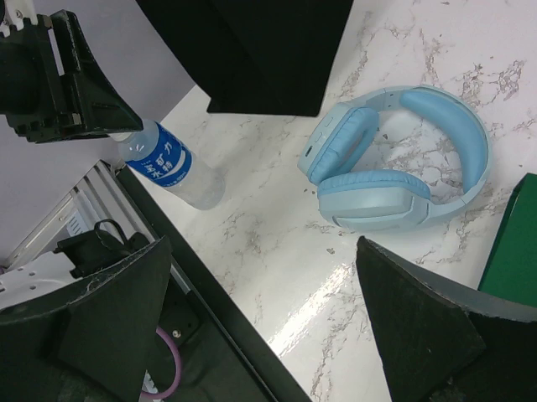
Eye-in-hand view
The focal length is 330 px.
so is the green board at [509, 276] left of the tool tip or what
nope

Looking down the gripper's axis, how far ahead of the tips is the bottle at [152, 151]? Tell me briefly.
Estimated 208 mm.

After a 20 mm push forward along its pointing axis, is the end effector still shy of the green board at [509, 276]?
yep

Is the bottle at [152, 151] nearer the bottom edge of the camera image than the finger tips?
Nope.

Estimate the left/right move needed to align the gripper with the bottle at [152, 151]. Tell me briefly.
128 mm left, more or less.

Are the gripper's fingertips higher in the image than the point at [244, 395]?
Yep.

